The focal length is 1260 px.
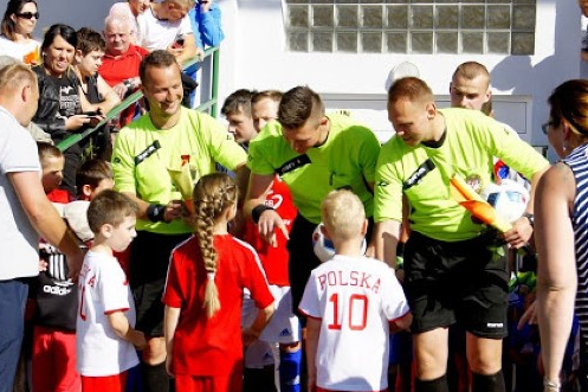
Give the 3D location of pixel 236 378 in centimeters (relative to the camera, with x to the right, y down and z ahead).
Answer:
(-28, 89, 612)

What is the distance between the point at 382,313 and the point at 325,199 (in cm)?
59

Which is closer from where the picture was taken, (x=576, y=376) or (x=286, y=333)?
(x=576, y=376)

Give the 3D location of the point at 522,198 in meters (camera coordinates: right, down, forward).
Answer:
(1.12, 0.01, 6.21)

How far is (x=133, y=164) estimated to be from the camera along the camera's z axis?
22.6ft

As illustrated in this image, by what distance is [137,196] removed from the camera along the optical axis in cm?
692

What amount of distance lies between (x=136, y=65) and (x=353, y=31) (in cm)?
260

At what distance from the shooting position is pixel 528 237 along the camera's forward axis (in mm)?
6086

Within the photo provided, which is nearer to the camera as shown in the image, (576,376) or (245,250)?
(576,376)

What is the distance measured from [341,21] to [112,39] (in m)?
2.68

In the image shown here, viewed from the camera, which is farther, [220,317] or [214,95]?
[214,95]

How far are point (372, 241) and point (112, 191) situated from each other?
1355mm

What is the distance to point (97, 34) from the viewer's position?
10.1m

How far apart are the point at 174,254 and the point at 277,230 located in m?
0.61

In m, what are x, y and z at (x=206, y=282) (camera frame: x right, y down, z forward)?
(-0.42, 0.41, 6.03)

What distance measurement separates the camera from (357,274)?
19.0 ft

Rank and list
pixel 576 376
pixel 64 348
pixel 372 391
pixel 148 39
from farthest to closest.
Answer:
pixel 148 39 → pixel 64 348 → pixel 372 391 → pixel 576 376

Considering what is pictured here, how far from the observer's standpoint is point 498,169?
272 inches

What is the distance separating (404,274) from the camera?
6851 millimetres

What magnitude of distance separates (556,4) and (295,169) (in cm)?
621

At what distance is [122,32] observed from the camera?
1094 centimetres

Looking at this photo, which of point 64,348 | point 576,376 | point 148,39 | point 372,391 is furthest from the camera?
point 148,39

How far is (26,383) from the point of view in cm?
761
